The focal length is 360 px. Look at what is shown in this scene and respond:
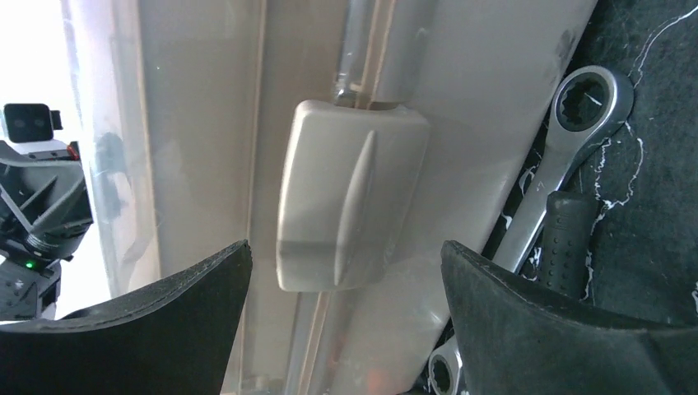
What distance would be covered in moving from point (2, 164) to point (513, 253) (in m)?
0.43

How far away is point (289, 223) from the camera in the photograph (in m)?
0.16

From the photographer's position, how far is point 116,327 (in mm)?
62

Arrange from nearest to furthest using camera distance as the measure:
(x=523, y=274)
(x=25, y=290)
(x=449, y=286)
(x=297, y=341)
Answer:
(x=449, y=286) → (x=523, y=274) → (x=297, y=341) → (x=25, y=290)

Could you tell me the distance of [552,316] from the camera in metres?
0.07

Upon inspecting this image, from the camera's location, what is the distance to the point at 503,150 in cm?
18.5

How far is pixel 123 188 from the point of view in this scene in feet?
0.53

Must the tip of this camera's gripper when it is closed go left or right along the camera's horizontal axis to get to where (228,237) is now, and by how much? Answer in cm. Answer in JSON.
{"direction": "left", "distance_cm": 6.0}

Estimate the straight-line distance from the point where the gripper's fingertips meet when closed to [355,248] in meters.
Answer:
0.03

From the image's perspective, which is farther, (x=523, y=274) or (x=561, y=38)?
(x=523, y=274)

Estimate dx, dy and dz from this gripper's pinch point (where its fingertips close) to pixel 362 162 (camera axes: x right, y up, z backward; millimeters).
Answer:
(7, 36, -4)

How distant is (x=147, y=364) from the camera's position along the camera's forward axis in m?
0.07

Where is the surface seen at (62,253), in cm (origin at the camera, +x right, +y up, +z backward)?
(-33.8, -6.2, -41.6)

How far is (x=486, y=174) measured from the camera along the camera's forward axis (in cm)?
19.2

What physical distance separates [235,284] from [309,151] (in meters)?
0.06

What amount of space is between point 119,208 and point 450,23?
169 mm

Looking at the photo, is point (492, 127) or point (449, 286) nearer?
point (449, 286)

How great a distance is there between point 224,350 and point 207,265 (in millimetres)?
29

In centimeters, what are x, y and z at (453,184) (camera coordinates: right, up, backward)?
(5.5, 0.9, -18.9)

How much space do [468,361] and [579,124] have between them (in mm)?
121

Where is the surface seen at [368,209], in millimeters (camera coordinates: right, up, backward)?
(9, -4, -167)

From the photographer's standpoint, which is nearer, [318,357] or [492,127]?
[492,127]

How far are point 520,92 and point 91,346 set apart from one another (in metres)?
0.18

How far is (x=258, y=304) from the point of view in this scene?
0.671ft

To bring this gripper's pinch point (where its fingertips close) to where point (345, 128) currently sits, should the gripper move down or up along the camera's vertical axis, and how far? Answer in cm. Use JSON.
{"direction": "up", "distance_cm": 4.8}

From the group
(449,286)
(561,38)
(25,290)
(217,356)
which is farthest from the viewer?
(25,290)

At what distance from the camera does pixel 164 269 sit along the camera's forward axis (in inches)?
7.24
